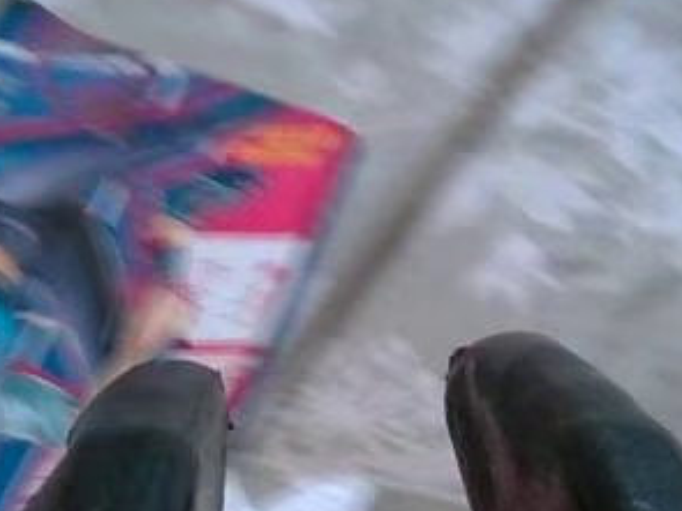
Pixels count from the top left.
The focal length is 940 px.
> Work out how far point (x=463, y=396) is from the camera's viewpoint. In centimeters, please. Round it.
10 centimeters
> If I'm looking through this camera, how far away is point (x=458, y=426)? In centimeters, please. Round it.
10 centimeters
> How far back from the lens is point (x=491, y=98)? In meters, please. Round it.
0.37 meters
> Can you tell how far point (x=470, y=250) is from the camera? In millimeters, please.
338 millimeters
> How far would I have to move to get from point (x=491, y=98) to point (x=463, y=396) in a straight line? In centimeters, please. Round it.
29 centimeters
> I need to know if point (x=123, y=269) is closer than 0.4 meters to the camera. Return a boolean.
true
